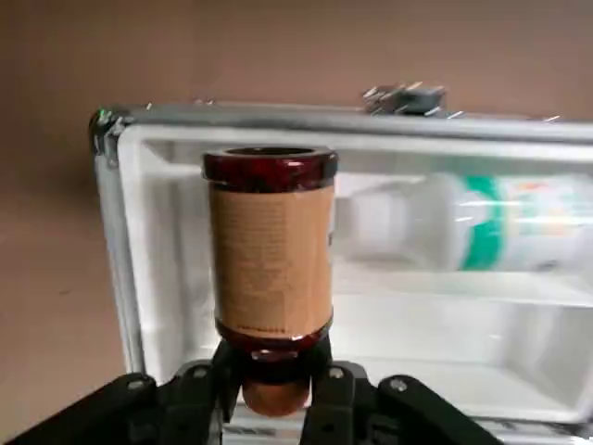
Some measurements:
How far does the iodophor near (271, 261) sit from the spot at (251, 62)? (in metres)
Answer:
I get 0.181 metres.
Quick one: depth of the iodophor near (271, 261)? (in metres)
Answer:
I'd say 0.104 metres.
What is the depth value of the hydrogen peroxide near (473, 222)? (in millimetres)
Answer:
That's 142 millimetres.
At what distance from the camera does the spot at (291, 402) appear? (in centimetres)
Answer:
Its depth is about 12.3 centimetres.
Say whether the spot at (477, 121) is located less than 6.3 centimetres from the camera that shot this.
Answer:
No.
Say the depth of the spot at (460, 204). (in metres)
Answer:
It's roughly 0.143 metres from the lens.
